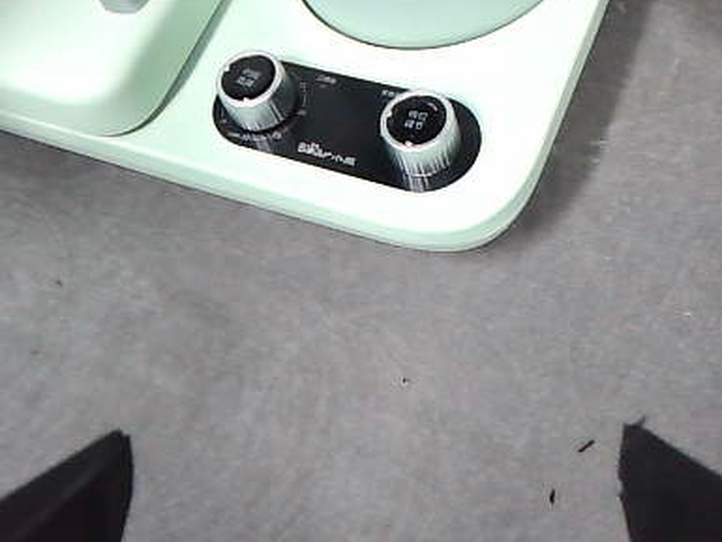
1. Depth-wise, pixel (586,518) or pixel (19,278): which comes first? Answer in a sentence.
Depth-wise, of pixel (586,518) and pixel (19,278), the nearer is pixel (586,518).
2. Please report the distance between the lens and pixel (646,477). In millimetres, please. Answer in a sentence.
Measured from the camera, pixel (646,477) is 108 mm away.
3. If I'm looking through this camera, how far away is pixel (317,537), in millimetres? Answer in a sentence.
The z-distance from the camera to pixel (317,537) is 372 mm.
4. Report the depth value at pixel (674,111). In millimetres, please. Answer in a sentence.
The depth of pixel (674,111) is 420 mm.
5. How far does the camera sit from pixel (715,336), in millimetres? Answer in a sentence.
The depth of pixel (715,336) is 370 mm.
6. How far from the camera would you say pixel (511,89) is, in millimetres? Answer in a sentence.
As far as I can tell, pixel (511,89) is 381 mm from the camera.
